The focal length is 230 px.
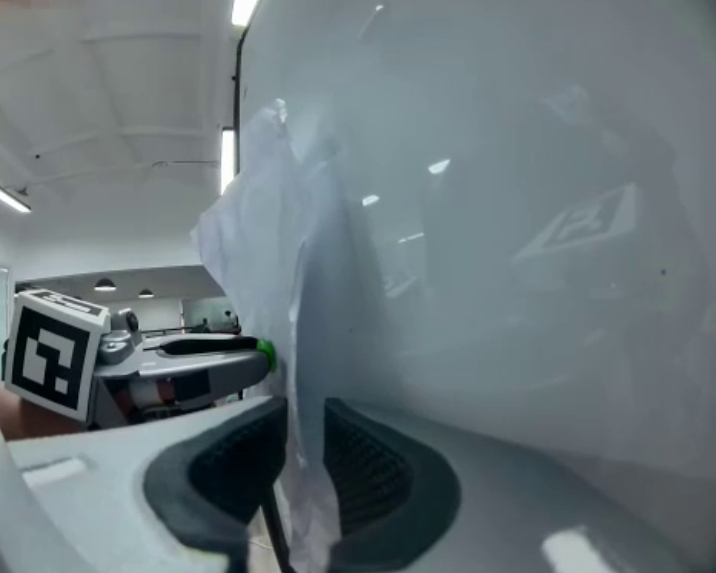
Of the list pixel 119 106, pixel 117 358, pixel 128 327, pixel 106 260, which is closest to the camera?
pixel 117 358

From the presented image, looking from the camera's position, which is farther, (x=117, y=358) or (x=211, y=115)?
(x=211, y=115)

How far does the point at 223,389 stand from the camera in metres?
0.146

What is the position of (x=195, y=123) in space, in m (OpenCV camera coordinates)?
(-2.038, -2.211, 2.187)

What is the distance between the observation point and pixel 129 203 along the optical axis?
2.563 metres

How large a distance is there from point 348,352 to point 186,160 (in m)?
4.109

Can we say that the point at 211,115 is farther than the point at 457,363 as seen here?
Yes

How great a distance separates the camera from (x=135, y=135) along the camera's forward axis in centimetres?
192.8

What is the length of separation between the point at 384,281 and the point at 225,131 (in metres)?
2.488

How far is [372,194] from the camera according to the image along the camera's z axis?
0.324 ft

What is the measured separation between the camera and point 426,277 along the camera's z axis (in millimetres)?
83

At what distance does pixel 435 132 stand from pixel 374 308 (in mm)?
72

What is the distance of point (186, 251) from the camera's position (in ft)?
10.482

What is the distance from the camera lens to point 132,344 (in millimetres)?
127

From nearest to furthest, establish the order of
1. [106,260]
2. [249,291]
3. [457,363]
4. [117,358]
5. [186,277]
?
[457,363], [117,358], [249,291], [106,260], [186,277]

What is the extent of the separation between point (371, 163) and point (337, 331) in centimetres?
8.4

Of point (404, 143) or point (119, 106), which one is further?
point (119, 106)

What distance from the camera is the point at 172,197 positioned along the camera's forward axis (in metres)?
2.960

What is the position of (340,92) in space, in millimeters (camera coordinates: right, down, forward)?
(-5, -109, 108)

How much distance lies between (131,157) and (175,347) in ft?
13.983

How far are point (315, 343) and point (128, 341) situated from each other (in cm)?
15.0

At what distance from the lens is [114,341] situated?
112 mm

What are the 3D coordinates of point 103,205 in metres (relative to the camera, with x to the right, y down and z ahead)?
(-4.157, -1.413, 2.298)
